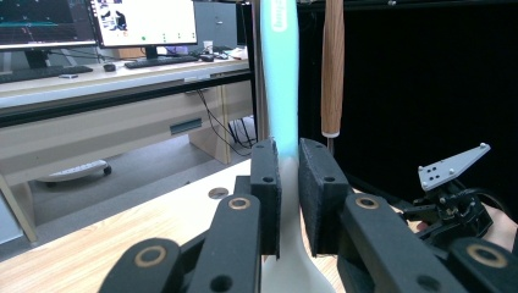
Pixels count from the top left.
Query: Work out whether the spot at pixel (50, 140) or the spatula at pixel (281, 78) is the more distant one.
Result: The spot at pixel (50, 140).
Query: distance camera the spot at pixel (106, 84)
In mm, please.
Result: 1233 millimeters.
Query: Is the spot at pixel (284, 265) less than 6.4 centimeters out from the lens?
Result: No.
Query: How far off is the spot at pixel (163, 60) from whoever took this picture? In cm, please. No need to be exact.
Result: 168 centimeters.
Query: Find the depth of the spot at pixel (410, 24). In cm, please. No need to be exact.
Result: 95 centimeters.
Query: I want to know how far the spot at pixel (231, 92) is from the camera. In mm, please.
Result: 1742 millimeters.
